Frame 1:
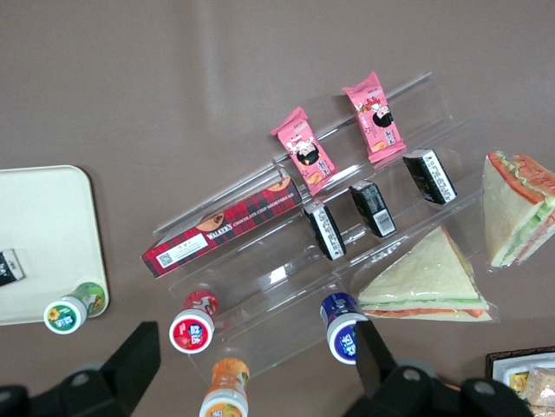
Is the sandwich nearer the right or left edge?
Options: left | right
right
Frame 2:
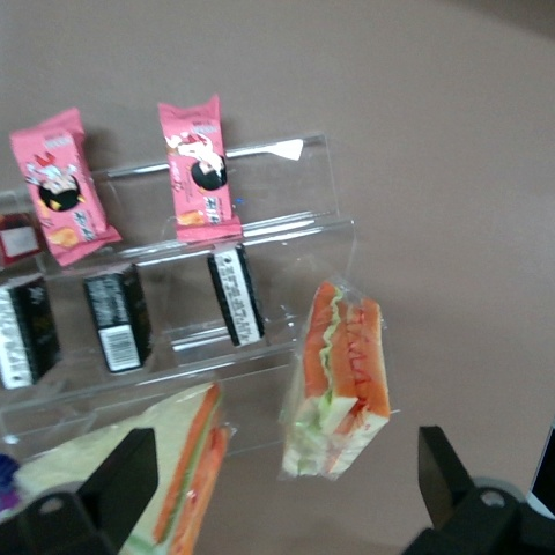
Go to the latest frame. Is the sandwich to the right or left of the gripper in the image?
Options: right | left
left
